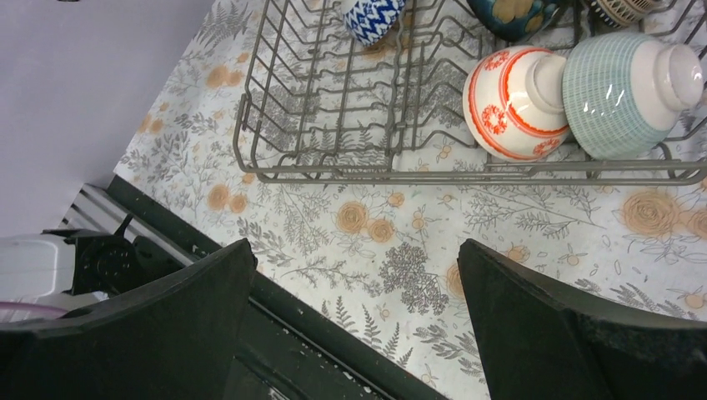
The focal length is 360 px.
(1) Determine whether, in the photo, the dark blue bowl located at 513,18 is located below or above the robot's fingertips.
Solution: above
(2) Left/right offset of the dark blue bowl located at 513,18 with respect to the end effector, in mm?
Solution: 152 to the right
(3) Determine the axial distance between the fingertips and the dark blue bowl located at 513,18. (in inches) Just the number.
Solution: 10.9
